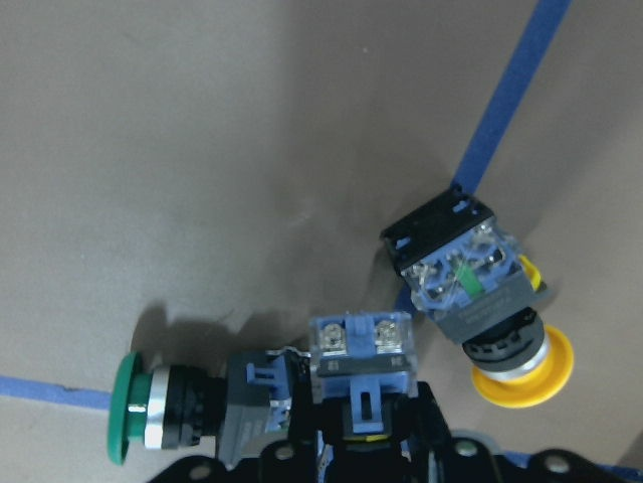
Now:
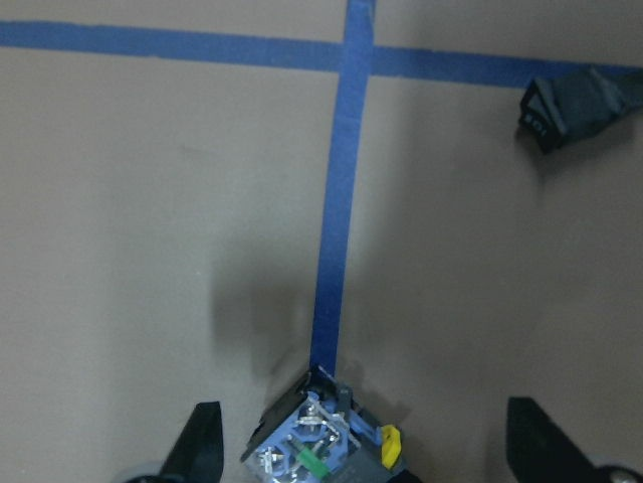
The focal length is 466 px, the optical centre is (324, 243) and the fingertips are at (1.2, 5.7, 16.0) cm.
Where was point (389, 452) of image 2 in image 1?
[533, 277]
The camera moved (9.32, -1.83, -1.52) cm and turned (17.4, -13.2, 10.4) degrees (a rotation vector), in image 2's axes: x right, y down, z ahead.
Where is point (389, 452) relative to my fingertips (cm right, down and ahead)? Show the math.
In image 1: (533, 277)
Lens distortion: small
With the camera's turn undone = (533, 277) rotated by (-17.4, 13.2, -10.4) degrees = (718, 384)
Shift in x = 718 - 389 = 329 px
Pixels from centre = 718 - 324 = 394 px
Depth = (focal length * move right - pixels from centre * move ahead) / shift = (466 * 9.32 - 394 * (-1.52)) / 329 = (4343.12 - (-598.88)) / 329 = 4942 / 329 = 15.0 cm
Right of the camera = (x - centre x) * depth / focal length = (389 - 324) * 15.0 / 466 = 2.1 cm
Down from the camera = (y - centre y) * depth / focal length = (452 - 243) * 15.0 / 466 = 6.7 cm
Offset = (right, down, depth) - fingertips = (2.1, 6.7, 15.0) - (1.2, 5.7, 16.0) = (0.9, 1.0, -1.0) cm
Would closing now pinch that exact spot? yes
